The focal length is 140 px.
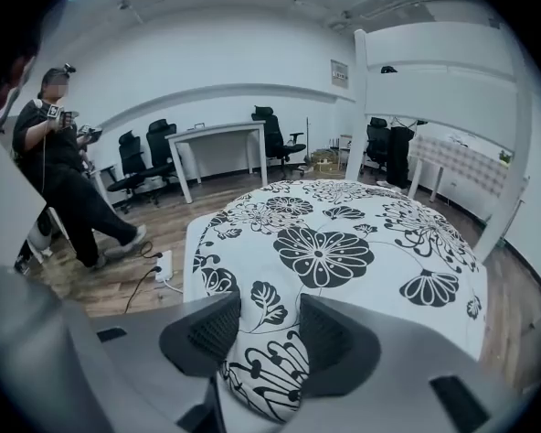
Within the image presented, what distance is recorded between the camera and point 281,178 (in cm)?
201.4

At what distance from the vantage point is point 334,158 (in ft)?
8.419

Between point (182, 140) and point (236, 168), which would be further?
point (236, 168)

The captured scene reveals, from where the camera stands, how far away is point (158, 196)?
5.918 ft

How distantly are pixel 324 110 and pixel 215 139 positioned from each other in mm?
2200

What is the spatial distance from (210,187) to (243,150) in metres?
0.908

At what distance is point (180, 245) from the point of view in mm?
857

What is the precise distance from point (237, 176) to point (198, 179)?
26.91 inches

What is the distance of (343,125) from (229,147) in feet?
8.141

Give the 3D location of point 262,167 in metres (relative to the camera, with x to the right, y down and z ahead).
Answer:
(-0.093, -0.584, 1.608)

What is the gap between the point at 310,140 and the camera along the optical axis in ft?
8.409

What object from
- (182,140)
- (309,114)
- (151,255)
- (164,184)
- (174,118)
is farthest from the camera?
(309,114)

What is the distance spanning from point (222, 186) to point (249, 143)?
0.967 m

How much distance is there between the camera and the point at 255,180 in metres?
2.071

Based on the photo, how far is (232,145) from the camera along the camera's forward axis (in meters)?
2.203

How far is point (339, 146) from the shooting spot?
2455mm

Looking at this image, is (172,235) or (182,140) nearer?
(172,235)

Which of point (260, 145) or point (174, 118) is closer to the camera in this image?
point (260, 145)

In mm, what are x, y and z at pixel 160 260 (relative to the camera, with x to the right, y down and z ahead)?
(-692, 268, 699)

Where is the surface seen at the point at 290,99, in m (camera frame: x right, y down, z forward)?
(0.349, -2.108, 2.052)

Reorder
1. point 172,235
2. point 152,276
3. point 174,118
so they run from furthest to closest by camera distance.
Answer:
point 174,118
point 172,235
point 152,276

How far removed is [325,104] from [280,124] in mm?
1096

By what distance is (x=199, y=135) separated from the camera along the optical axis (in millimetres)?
1199
